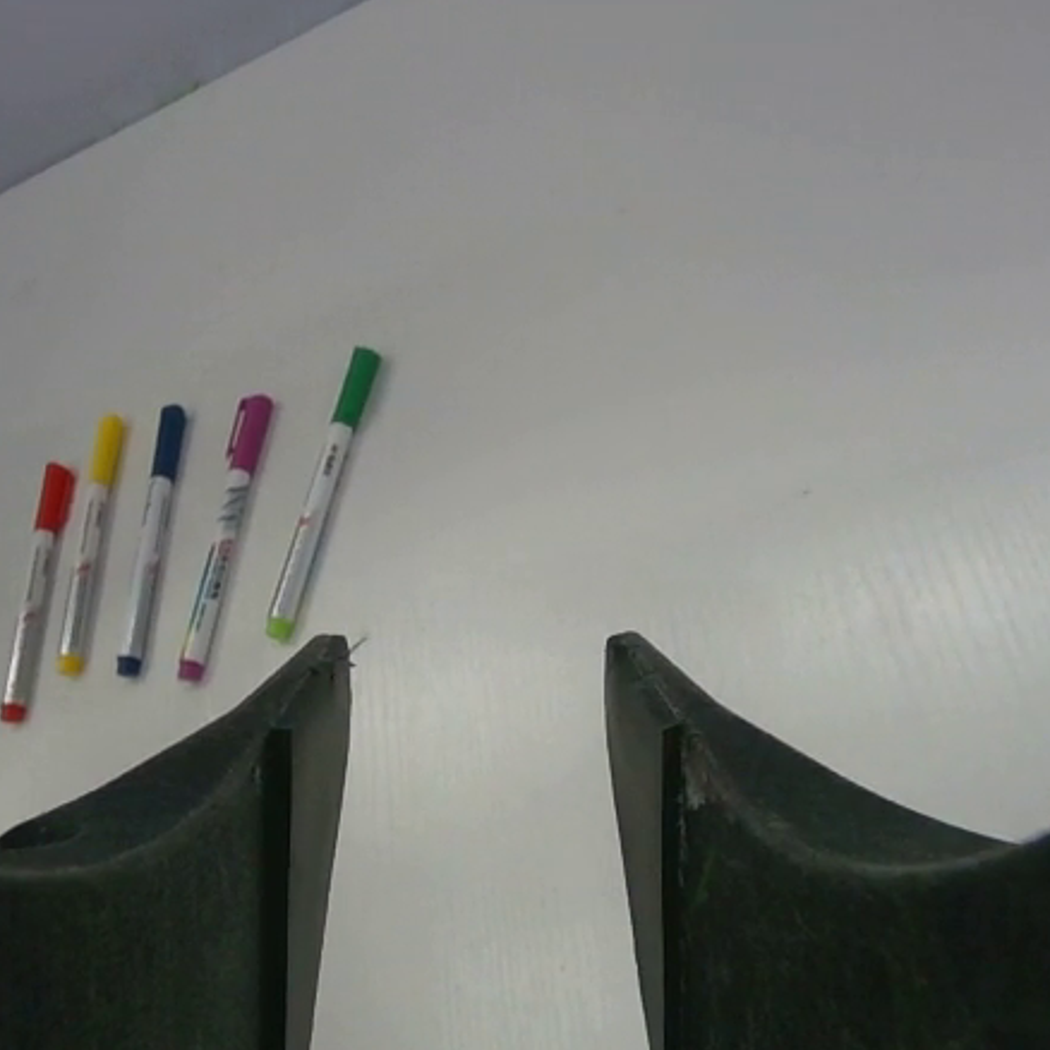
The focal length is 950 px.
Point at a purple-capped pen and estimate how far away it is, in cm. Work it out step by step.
Position in the image: (245, 439)
Edge pixels: (185, 680), (258, 397)
Apparent size = √((258 − 185)² + (680 − 397)²) = 292 px
Real size ≈ 13.9 cm
Distance = focal length × real size / apparent size = 950 × 13.9 / 292 = 45.2 cm
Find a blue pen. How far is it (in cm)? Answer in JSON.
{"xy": [171, 420], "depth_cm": 47.5}
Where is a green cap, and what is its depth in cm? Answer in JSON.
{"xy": [363, 363], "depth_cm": 43.1}
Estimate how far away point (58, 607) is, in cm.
46.8
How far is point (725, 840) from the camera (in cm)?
7.7
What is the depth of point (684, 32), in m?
0.443
